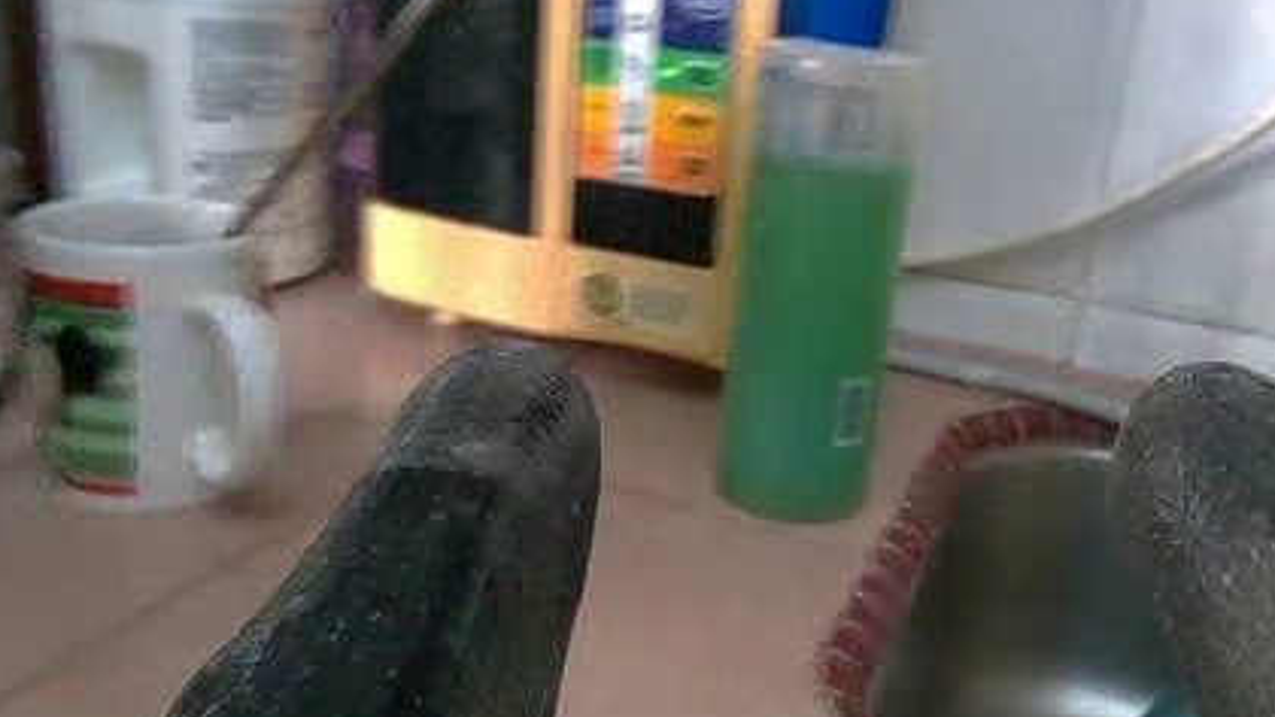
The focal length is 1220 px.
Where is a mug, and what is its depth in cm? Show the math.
Pixel: (147, 326)
Opposite edges: (27, 364), (275, 339)
Size in the image = √((275 - 27)² + (364 - 339)²) = 249 px
Physical size ≈ 8.2 cm
Depth = focal length · physical size / size in the image = 1220 · 8.2 / 249 = 40.2 cm
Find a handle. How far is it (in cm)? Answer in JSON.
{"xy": [235, 448], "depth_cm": 40.4}
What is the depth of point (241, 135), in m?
0.60
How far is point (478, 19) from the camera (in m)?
0.54
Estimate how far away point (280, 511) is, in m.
0.42
